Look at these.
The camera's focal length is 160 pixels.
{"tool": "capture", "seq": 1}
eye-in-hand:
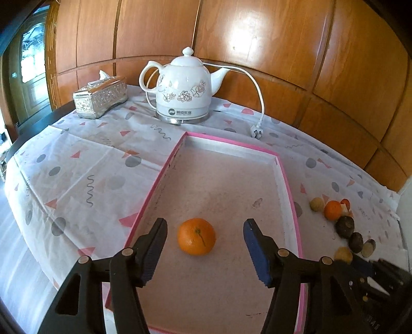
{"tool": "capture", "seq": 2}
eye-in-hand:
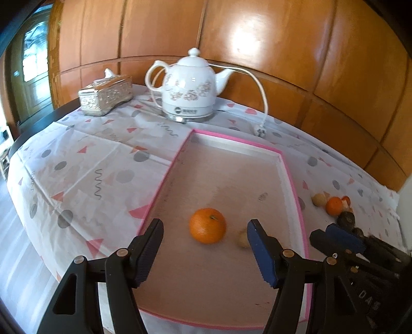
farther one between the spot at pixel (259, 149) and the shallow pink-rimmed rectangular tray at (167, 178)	The spot at pixel (259, 149)
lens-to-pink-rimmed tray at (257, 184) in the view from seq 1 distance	26cm
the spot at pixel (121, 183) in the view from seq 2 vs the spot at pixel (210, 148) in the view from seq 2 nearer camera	The spot at pixel (121, 183) in the view from seq 2
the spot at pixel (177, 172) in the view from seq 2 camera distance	25cm
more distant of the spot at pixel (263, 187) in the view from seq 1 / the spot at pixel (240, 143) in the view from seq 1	The spot at pixel (240, 143) in the view from seq 1
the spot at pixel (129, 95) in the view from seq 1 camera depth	49cm
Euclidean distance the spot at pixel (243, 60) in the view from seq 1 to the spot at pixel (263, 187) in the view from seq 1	39cm
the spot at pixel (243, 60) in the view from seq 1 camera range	37cm
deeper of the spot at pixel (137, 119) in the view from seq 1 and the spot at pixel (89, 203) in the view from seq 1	The spot at pixel (137, 119) in the view from seq 1
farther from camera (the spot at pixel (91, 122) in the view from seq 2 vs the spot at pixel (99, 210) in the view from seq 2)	The spot at pixel (91, 122) in the view from seq 2
